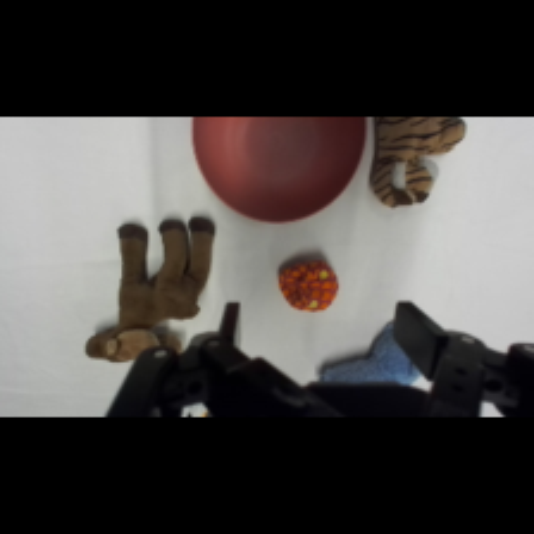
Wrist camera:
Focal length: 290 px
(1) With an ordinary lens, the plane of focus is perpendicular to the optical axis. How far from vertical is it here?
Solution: 71 degrees
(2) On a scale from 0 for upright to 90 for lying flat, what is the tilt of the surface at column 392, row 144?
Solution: 34 degrees
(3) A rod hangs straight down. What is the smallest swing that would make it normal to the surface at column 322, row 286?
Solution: 12 degrees
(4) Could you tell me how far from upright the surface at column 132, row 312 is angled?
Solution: 83 degrees
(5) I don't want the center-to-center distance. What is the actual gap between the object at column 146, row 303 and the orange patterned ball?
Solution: 90 millimeters
